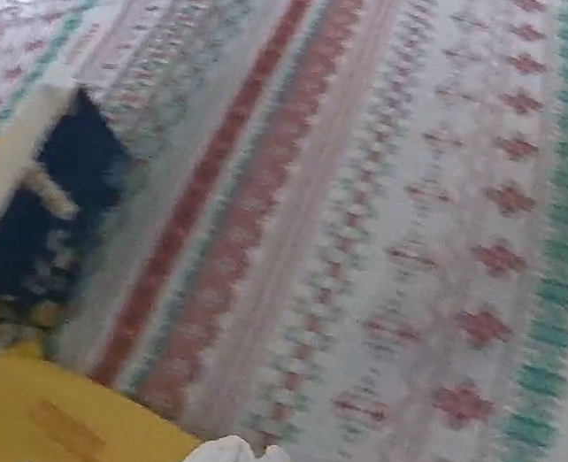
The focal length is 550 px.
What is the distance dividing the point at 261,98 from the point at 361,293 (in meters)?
0.115

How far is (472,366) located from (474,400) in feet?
0.038

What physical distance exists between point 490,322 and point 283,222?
8.7 centimetres

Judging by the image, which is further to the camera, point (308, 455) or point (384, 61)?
point (384, 61)

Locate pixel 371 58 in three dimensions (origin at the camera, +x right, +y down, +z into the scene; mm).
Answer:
(43, -87, 260)

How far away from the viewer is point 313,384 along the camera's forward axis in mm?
176

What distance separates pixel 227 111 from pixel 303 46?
57mm

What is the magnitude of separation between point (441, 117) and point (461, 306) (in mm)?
91

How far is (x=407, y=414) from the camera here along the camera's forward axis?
0.538 feet

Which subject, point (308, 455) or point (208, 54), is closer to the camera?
point (308, 455)

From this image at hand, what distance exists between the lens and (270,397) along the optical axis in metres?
0.176

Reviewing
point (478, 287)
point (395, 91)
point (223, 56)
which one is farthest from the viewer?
point (223, 56)

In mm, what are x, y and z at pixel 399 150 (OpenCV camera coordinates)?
(48, -35, 224)

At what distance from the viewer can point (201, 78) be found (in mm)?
278

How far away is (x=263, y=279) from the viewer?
7.96 inches

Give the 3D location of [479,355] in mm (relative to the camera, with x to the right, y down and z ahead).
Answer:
(65, 38, 170)

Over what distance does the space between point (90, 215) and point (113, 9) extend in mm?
192

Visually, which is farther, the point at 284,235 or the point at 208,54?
the point at 208,54

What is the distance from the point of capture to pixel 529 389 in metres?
0.160

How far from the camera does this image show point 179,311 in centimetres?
20.2

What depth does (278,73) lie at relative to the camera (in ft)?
0.878

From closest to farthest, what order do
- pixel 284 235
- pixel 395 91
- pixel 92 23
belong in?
pixel 284 235, pixel 395 91, pixel 92 23

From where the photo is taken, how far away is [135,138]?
263 millimetres
